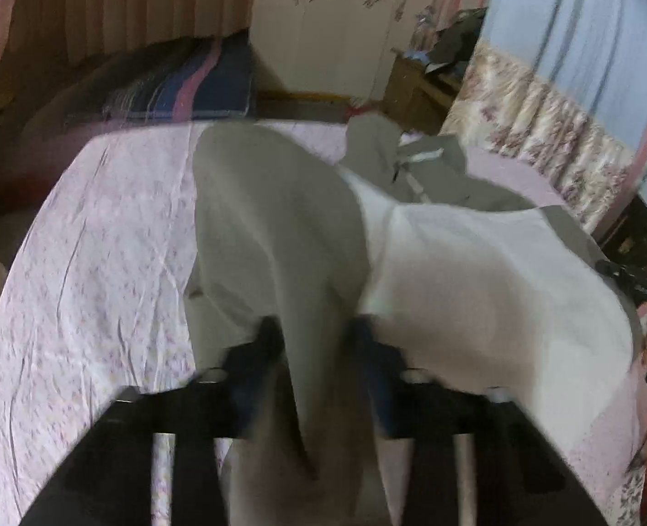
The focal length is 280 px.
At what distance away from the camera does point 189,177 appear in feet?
0.954

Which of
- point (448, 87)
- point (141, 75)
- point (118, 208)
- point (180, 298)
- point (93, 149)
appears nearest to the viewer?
point (180, 298)

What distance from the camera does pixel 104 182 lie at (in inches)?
10.36

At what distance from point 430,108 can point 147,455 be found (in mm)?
2002

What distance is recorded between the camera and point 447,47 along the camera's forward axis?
1.165 meters

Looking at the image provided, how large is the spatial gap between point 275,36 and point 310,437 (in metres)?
2.538

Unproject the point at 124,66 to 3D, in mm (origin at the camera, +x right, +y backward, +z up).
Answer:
(-1329, -1183, 1322)

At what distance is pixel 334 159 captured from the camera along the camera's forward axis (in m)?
0.357

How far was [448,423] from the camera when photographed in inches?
2.24

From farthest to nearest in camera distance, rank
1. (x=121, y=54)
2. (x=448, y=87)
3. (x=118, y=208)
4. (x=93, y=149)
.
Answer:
1. (x=121, y=54)
2. (x=448, y=87)
3. (x=93, y=149)
4. (x=118, y=208)

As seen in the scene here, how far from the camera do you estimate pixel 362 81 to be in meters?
2.184

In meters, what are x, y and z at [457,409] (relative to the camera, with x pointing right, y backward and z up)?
(0.037, -0.064, -0.040)

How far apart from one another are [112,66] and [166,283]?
221.0 cm

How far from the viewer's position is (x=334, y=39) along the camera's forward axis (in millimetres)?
1827

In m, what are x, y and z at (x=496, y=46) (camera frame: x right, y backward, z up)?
(0.370, -0.371, 0.446)

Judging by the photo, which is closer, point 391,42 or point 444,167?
point 444,167

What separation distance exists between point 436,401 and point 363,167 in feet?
0.849

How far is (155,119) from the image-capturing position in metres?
0.889

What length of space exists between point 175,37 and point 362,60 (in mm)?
1870

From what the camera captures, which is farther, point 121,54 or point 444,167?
point 121,54

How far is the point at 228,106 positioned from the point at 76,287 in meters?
1.025

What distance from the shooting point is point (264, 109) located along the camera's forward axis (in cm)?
200.2

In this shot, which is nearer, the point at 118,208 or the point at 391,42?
the point at 118,208
